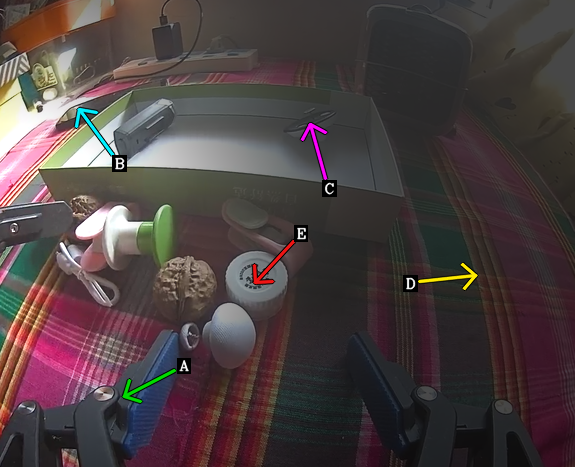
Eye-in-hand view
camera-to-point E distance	5 in
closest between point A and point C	point A
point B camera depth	12 in
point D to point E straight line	5 in
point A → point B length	16 in
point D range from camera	6 in
